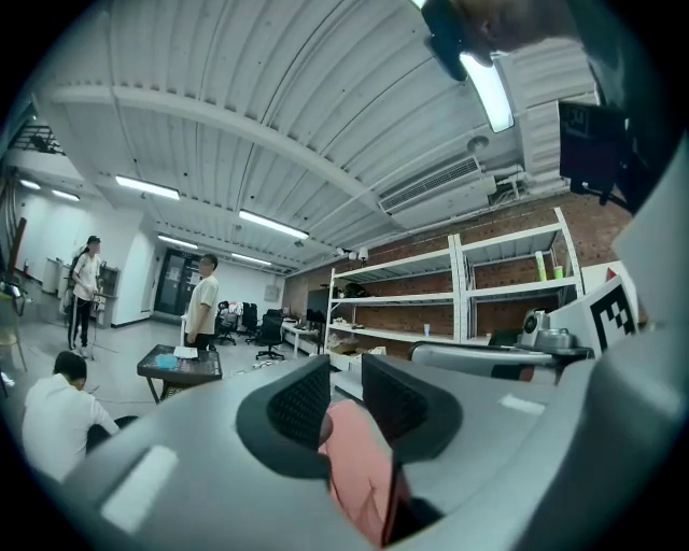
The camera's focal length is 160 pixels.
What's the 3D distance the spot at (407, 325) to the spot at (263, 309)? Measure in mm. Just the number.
4978
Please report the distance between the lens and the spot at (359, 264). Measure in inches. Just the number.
132.3
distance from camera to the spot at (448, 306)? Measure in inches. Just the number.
73.2
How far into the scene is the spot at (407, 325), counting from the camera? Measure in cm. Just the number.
227.0
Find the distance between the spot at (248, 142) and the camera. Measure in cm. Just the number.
140.3
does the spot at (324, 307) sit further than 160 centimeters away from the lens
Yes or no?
Yes.
